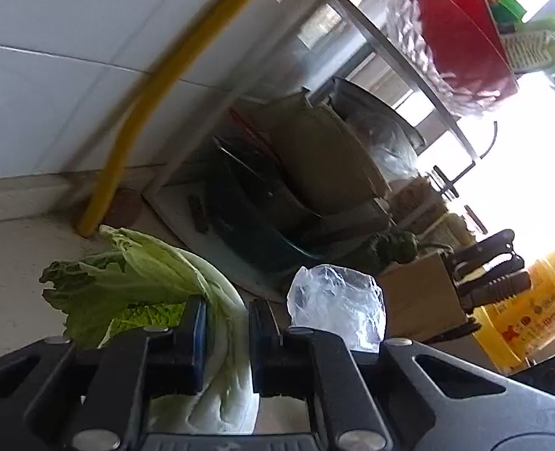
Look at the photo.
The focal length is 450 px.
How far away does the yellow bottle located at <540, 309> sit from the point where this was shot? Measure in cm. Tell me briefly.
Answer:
About 65.0 centimetres from the camera.
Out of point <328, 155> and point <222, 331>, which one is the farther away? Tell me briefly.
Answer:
My answer is point <328, 155>.
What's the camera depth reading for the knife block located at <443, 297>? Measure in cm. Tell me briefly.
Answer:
Somewhere near 59.9 centimetres.
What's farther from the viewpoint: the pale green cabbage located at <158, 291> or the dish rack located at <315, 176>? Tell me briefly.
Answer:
The more distant is the dish rack.
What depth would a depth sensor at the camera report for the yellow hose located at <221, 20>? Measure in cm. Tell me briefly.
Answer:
33.7 centimetres, roughly.
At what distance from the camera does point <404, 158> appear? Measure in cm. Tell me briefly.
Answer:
54.7 centimetres or so.
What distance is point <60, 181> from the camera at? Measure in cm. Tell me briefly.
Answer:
Roughly 37.4 centimetres from the viewpoint.
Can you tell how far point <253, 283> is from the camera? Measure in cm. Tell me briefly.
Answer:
59.0 centimetres from the camera.
